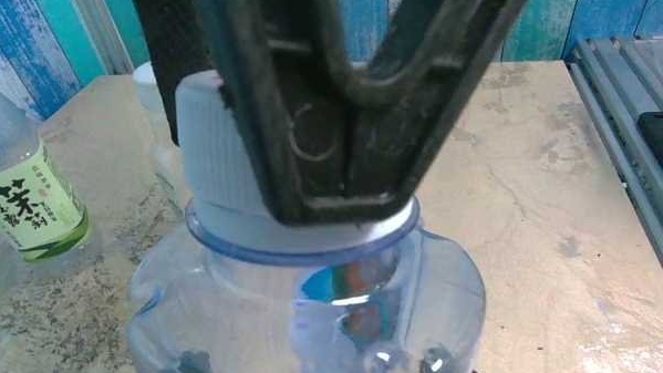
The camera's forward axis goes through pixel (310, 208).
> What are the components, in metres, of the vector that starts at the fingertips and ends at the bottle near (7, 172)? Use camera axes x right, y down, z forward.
-0.219, -0.059, 0.212
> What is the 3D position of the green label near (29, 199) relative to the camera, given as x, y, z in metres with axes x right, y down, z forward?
-0.214, -0.007, 0.325
